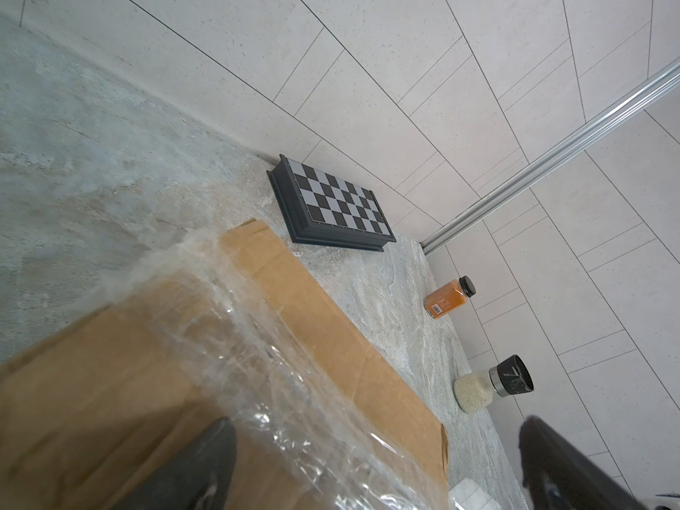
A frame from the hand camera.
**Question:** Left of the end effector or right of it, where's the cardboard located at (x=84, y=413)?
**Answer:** left

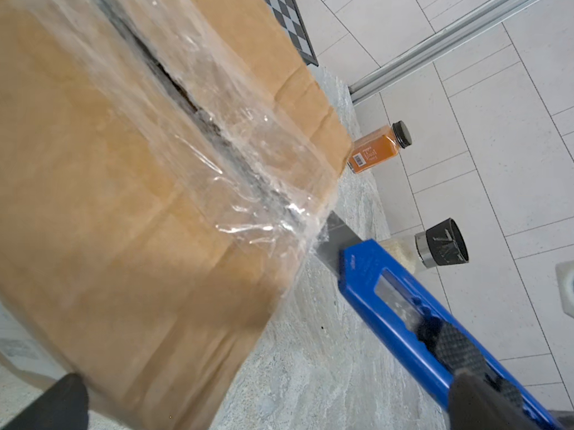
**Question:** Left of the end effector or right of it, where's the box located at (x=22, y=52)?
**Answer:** left

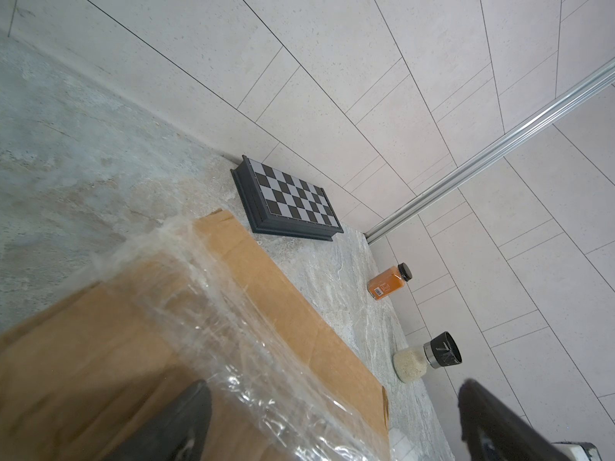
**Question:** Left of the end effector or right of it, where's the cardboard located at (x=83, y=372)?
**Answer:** left

